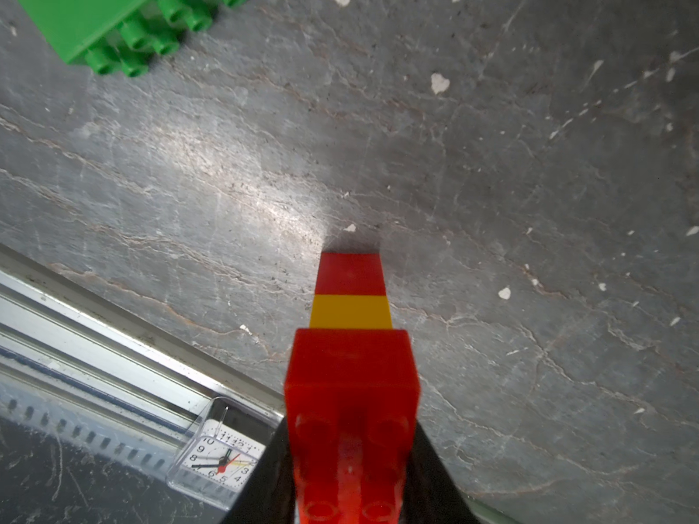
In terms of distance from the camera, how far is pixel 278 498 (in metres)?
0.07

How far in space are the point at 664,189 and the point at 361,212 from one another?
15.0 centimetres

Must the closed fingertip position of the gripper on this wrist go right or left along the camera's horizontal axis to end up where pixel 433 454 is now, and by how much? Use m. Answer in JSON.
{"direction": "right", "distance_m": 0.020}

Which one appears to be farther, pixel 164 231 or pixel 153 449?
pixel 153 449

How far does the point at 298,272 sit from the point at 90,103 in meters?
0.11

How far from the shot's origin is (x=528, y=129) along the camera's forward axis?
0.13 meters

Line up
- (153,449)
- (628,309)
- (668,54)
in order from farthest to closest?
(153,449), (628,309), (668,54)

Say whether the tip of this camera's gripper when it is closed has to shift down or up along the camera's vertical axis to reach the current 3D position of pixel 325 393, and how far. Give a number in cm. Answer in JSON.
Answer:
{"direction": "up", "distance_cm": 2.2}

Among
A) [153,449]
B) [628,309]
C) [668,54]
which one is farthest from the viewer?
[153,449]

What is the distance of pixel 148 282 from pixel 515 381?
9.47 inches

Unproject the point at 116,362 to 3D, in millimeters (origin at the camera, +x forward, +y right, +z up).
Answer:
(196, -154, -62)

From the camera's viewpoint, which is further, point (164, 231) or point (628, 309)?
point (628, 309)

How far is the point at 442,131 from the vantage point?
0.432 feet

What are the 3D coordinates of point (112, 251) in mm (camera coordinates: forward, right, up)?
(159, -127, 5)

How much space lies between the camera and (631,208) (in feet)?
0.48

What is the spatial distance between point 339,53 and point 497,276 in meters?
0.13

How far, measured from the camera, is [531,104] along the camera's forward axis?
127 mm

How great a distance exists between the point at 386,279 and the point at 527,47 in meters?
0.11

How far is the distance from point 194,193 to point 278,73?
6.6 cm

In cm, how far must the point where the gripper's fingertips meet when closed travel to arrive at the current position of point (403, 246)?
9.0

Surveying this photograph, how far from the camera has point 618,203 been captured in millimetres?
146

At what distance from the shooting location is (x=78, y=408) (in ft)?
0.69

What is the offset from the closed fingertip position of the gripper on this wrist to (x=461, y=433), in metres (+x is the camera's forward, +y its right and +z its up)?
(0.131, 0.086, -0.073)

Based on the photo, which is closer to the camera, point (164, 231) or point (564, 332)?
point (164, 231)

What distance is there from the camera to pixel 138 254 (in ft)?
0.52

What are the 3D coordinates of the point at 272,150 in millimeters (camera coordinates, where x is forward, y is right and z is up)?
(136, -35, 48)

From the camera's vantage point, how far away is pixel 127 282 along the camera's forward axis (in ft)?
0.55
